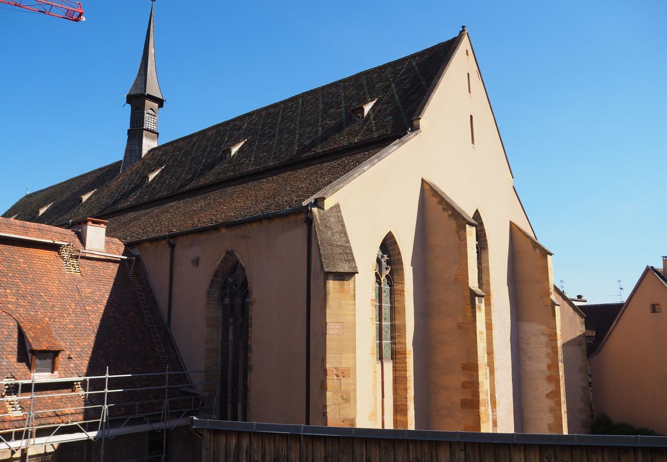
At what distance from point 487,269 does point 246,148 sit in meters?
9.62

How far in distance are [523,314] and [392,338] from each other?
6.49m

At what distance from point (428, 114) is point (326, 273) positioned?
262 inches

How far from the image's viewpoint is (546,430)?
1673 cm

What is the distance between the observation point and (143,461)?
12625 mm

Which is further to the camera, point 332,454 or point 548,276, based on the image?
point 548,276

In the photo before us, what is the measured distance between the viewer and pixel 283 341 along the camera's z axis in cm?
1217

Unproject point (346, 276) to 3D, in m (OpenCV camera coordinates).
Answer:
(0.26, 0.91, 11.06)

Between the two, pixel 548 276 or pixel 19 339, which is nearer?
pixel 19 339

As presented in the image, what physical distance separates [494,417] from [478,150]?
321 inches

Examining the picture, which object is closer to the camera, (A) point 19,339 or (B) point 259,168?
(A) point 19,339

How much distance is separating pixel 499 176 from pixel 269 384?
36.1 feet

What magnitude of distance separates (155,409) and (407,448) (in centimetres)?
763

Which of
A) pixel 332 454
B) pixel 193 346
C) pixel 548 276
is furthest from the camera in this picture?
pixel 548 276

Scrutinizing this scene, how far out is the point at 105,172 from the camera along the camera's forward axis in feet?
96.6

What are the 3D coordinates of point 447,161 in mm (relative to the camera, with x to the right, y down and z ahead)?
(3235, -1964, 15906)

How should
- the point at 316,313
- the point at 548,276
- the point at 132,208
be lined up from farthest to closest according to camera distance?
the point at 132,208 > the point at 548,276 > the point at 316,313

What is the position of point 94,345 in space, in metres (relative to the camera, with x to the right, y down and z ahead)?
(-5.73, 2.74, 13.41)

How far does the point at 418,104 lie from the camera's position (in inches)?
627

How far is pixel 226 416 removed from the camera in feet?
45.2

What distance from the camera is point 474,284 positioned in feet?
45.0

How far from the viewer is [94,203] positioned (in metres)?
25.2

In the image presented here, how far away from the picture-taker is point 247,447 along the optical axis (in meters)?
8.08
